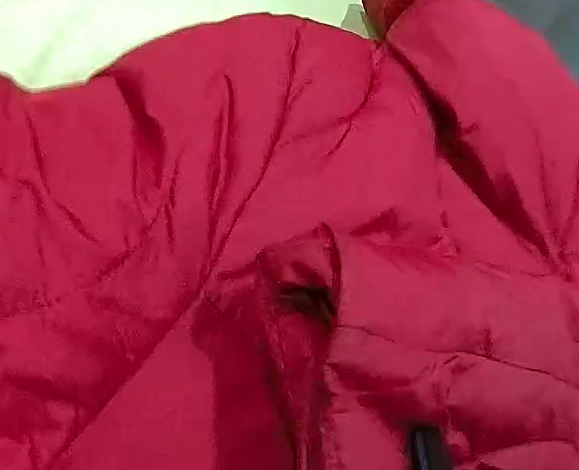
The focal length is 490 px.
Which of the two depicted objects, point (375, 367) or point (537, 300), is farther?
point (537, 300)

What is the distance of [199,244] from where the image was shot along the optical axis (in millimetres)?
132

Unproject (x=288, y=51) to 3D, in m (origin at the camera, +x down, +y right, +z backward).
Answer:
(-0.070, -0.002, -0.176)

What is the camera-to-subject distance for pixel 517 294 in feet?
0.488

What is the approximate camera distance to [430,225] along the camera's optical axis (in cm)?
17.8

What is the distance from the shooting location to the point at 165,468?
0.342 feet

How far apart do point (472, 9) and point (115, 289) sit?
0.195m

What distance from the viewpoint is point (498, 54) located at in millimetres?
202

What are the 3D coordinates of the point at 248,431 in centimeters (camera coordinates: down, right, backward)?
(4.8, -1.1, -11.3)

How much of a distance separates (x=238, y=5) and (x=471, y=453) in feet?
0.713

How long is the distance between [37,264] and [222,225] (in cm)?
5.3

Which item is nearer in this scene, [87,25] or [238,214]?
[238,214]

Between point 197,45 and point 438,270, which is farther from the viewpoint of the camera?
point 197,45

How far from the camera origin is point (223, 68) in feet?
0.531

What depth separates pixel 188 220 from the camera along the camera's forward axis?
13.4 cm

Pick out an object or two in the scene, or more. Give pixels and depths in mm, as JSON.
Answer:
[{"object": "red quilted jacket", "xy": [79, 274], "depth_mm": 112}]

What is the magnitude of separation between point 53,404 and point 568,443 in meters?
0.166

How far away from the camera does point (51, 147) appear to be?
124mm
